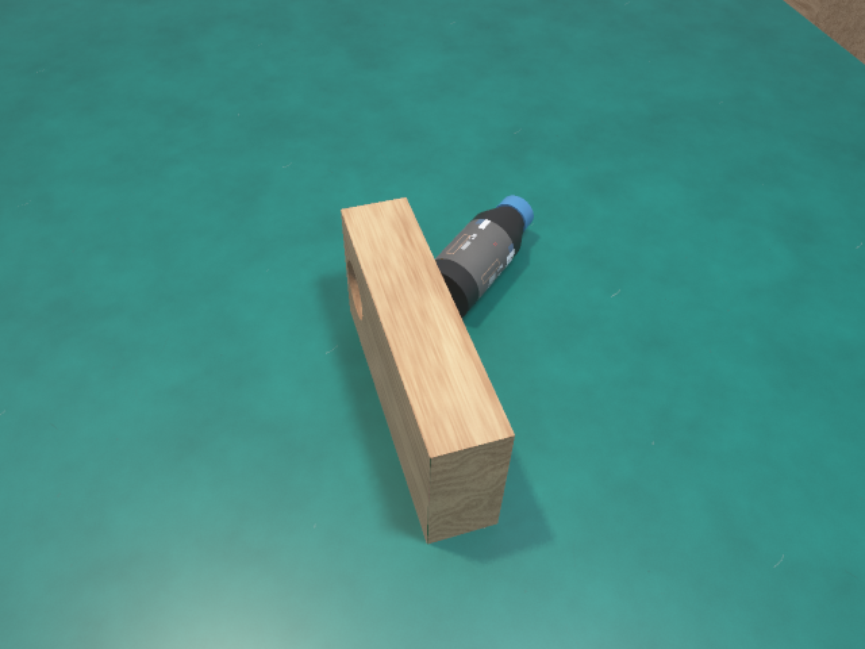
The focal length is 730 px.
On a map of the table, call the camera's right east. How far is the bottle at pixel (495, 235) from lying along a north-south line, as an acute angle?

32°

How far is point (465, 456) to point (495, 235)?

22.7 cm

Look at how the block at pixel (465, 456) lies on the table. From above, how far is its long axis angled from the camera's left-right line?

72°

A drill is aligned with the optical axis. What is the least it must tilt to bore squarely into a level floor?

41°

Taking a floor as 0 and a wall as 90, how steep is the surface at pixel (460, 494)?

90°

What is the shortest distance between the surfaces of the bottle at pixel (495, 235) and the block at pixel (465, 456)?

0.6 cm

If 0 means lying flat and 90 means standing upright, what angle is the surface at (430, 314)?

0°

